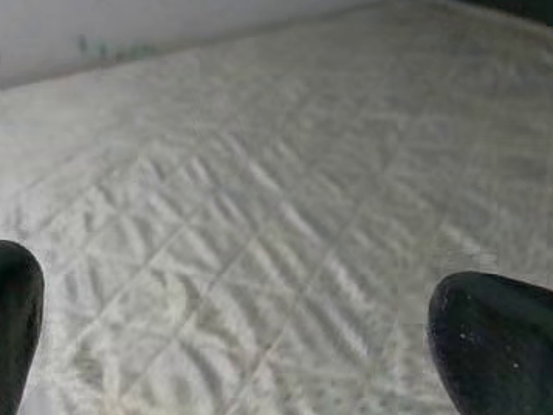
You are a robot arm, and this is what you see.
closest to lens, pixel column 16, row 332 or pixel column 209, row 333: pixel column 16, row 332
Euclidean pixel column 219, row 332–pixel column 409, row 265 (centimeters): 22
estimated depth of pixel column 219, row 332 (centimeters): 60
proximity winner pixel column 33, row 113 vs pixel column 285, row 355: pixel column 285, row 355
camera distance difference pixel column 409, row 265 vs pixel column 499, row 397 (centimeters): 59
